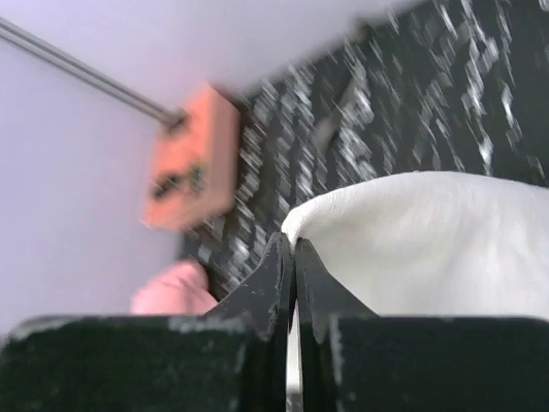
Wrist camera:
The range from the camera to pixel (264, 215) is 81.1 centimeters.
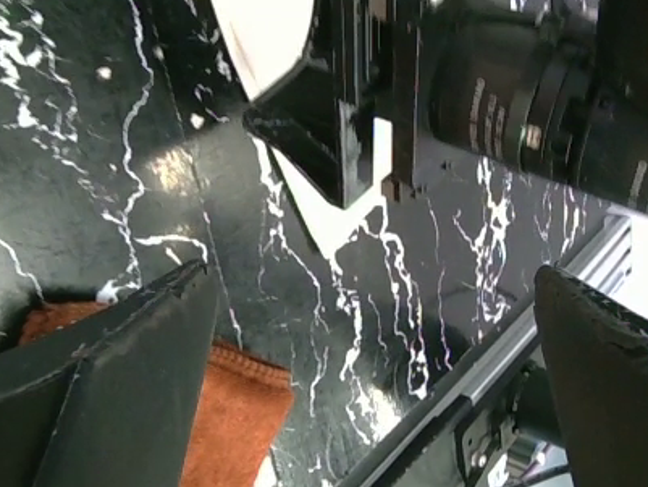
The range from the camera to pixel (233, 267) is 33.5 centimeters.
